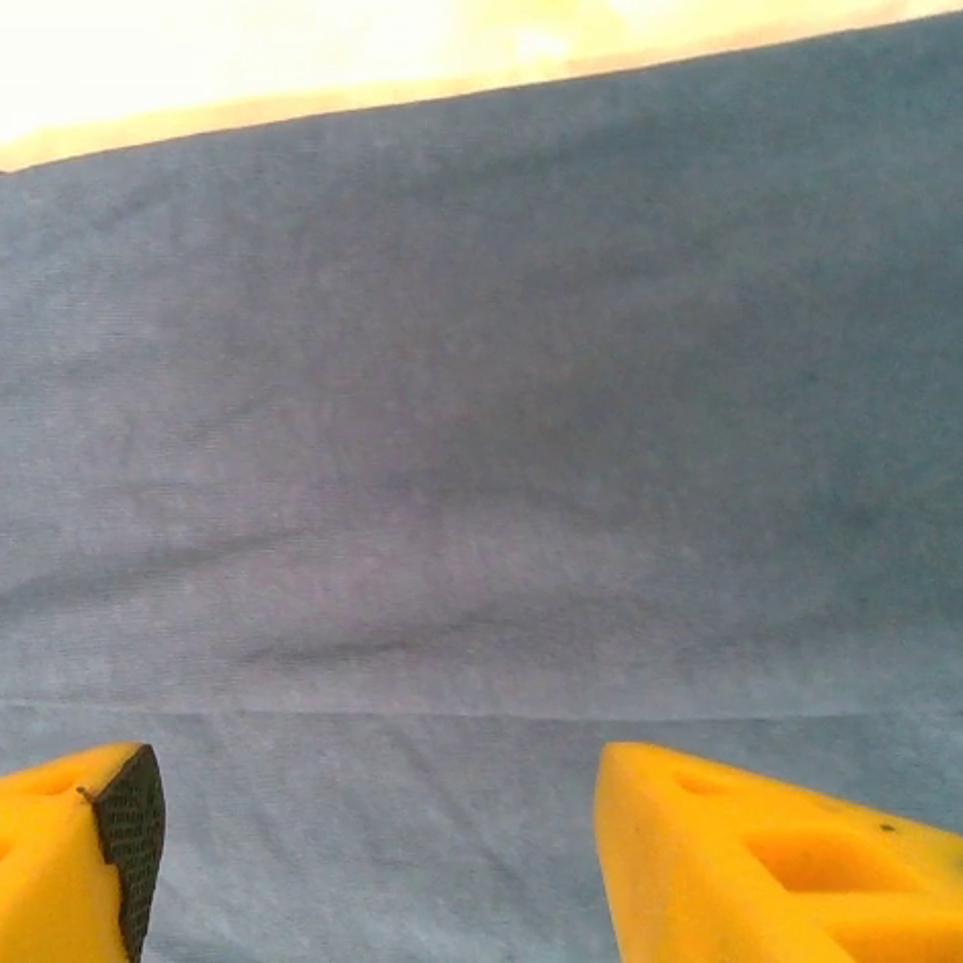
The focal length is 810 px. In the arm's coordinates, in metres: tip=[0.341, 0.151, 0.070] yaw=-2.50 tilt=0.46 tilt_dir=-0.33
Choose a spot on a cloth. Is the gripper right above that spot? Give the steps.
Cloth: pixel (375, 463)
Spot straight below the gripper: (464, 645)
Offset right in the image ≈ -0.016 m
Offset up in the image ≈ 0.035 m
Image right, in the arm's axes = (cos(yaw), sin(yaw)) = (cos(-2.50), sin(-2.50)) = (-0.801, -0.598)
Image up, in the arm's axes = (-sin(yaw), cos(yaw)) = (0.598, -0.801)
Move = offset right × image right + offset up × image up = -0.016 × (-0.801, -0.598) + 0.035 × (0.598, -0.801) = (0.034, -0.018) m
New position = tip + move = (0.341, 0.151) + (0.034, -0.018) = (0.375, 0.133) m
Length of the move = √(0.034² + (-0.018)²) = 0.038 m
Lined up (within 0.02 m)? 0.038 ≥ 0.02, so no
